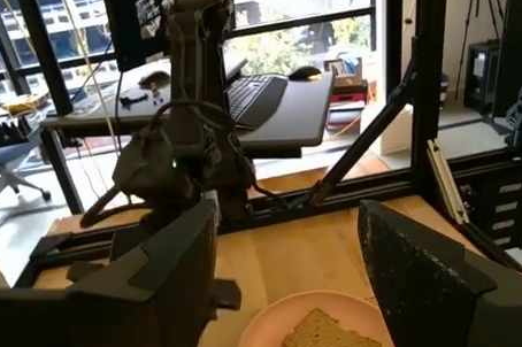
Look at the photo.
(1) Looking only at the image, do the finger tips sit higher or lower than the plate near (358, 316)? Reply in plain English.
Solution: The finger tips are higher in the image.
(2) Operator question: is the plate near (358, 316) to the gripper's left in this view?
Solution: no
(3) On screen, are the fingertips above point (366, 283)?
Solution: Yes.
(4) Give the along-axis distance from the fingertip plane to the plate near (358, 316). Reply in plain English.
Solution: Looking down the gripper's axis, the fingertips are behind the plate near (358, 316) by 26.4 centimeters.
